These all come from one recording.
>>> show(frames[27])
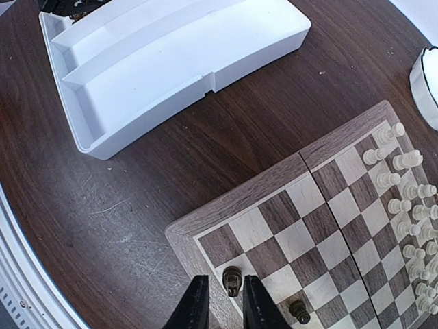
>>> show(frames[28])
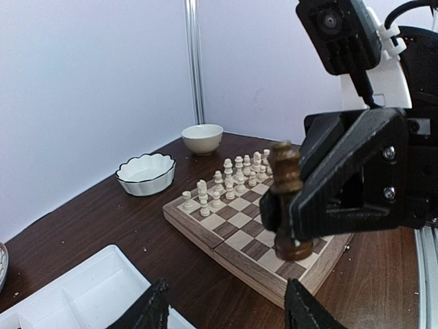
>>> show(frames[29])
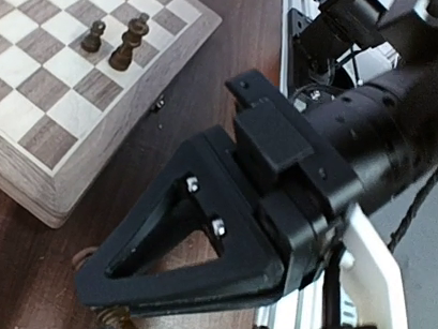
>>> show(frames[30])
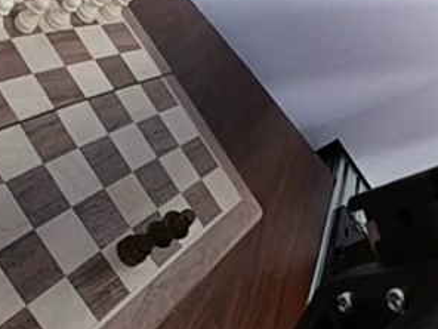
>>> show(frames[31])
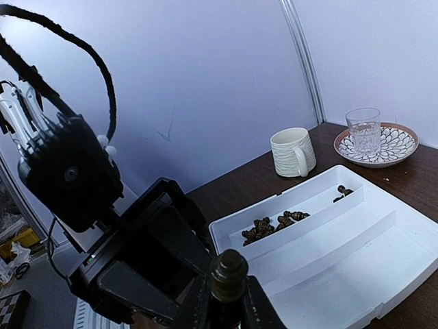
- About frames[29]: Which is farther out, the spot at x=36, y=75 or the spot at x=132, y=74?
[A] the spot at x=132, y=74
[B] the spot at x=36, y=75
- [A]
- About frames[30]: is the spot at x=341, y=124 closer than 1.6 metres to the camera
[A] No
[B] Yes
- [B]
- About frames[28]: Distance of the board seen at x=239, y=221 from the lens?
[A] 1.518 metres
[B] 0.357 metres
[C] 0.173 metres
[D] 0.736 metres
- [B]
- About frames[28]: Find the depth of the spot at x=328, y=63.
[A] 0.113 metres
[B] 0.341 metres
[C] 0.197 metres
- [A]
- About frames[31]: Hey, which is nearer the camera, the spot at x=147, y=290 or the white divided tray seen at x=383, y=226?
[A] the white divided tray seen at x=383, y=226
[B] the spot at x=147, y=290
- [B]
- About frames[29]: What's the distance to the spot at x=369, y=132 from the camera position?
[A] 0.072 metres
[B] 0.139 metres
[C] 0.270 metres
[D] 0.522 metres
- [B]
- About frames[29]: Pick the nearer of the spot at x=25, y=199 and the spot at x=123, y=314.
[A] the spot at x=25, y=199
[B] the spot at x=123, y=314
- [B]
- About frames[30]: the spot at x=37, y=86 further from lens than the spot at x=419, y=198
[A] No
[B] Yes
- [B]
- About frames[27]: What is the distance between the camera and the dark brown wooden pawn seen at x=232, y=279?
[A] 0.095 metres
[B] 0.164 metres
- [B]
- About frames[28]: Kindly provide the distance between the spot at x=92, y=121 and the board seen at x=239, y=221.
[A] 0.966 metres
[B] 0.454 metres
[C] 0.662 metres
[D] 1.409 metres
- [B]
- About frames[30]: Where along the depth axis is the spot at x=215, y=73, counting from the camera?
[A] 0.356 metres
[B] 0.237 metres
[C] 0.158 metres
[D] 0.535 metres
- [D]
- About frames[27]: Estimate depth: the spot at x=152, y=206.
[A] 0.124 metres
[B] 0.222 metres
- [B]
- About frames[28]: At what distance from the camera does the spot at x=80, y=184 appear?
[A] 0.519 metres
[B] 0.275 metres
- [A]
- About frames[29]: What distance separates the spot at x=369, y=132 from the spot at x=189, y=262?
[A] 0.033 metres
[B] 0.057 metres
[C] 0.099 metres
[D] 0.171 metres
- [D]
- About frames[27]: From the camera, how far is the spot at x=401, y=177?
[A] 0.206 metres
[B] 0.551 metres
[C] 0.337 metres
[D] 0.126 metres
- [A]
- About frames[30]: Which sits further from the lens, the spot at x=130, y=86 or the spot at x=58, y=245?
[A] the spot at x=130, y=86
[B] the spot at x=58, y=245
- [A]
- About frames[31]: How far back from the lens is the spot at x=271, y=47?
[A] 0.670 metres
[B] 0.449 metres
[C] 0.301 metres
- [A]
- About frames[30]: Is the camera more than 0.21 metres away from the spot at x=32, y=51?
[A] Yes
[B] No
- [A]
